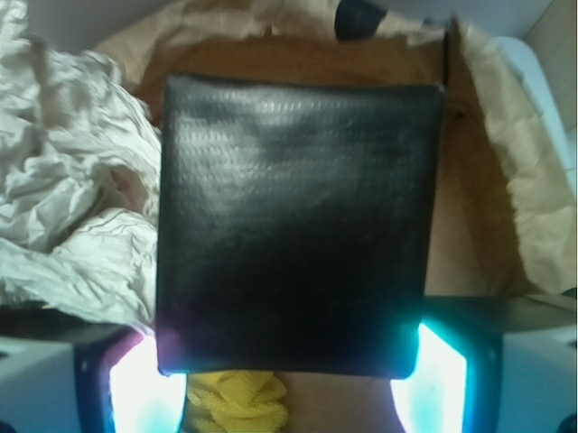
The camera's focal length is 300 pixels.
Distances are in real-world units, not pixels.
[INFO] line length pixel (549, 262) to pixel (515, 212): 2.0 cm
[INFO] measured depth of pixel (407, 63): 12.3 cm
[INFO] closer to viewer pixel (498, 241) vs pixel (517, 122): pixel (517, 122)
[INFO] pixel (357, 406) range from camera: 18.8 cm
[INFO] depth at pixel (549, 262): 9.3 cm
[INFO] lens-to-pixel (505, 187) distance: 10.0 cm
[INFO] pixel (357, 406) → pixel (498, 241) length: 13.7 cm
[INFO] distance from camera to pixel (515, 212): 9.8 cm
